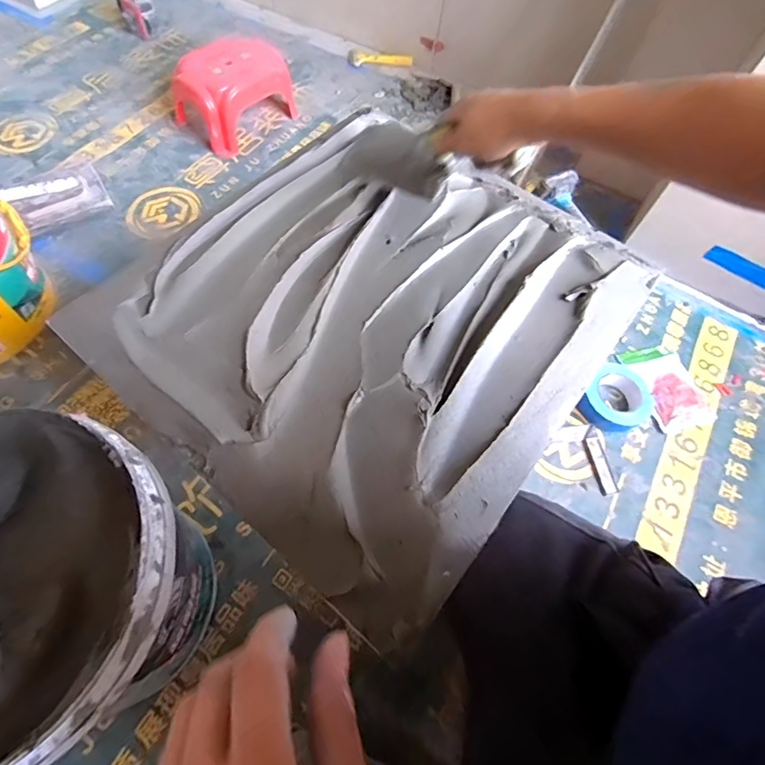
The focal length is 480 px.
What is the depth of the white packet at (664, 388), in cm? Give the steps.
Edge pixels: (646, 349), (692, 428)
Real size ≈ 18.0 cm
Apparent size = sqrt((692 - 646)^2 + (428 - 349)^2) = 91 px
Distance from the camera = focal length * real size / apparent size = 480 * 18.0 / 91 = 94.9 cm
